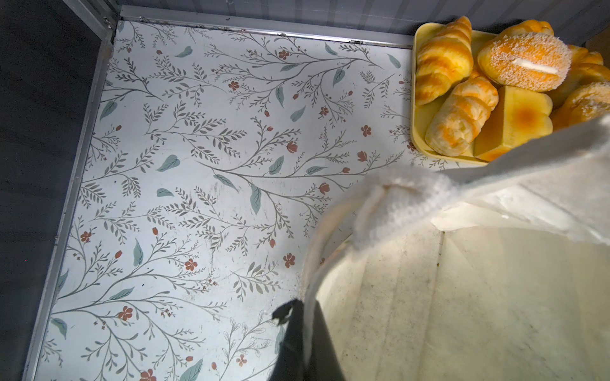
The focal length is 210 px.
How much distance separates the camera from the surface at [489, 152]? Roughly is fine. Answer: 305 millimetres
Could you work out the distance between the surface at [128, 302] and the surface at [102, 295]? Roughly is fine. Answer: 33 millimetres
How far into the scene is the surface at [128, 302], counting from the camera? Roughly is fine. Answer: 267 millimetres
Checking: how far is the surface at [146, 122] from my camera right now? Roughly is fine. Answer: 308 millimetres
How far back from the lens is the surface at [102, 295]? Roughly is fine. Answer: 266 millimetres
